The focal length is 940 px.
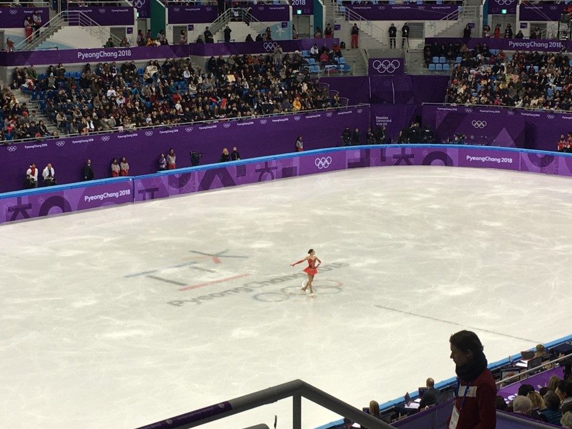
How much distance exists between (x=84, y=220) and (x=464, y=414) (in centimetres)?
2749

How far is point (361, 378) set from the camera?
17581mm

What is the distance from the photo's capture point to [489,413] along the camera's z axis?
19.5 feet

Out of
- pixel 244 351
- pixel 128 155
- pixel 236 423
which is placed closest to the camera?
pixel 236 423

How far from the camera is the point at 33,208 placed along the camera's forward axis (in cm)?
3245

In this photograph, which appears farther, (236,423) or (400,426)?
(236,423)

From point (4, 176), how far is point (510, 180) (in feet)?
68.0

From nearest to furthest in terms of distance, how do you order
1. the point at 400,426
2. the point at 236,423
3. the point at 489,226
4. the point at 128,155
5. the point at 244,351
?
the point at 400,426
the point at 236,423
the point at 244,351
the point at 489,226
the point at 128,155

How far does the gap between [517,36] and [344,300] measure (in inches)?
1193

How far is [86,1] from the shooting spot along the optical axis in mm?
43276

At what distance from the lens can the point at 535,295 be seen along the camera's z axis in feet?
75.3

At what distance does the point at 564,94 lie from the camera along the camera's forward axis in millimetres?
44436

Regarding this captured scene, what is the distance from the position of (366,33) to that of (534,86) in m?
10.7

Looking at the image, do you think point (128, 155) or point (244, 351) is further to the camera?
point (128, 155)

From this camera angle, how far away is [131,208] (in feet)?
113

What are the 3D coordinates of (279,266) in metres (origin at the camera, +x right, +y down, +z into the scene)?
(-0.18, 1.43, 25.96)

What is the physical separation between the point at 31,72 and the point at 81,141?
13.4ft

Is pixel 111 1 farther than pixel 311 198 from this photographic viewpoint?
Yes

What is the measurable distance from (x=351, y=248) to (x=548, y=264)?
5.62 m

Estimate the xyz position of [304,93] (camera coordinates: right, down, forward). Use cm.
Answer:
(90, -594, 4593)

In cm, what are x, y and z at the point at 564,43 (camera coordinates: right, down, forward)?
(1366, -841, 4609)

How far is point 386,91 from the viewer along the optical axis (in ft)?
159

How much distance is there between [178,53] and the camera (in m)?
43.7
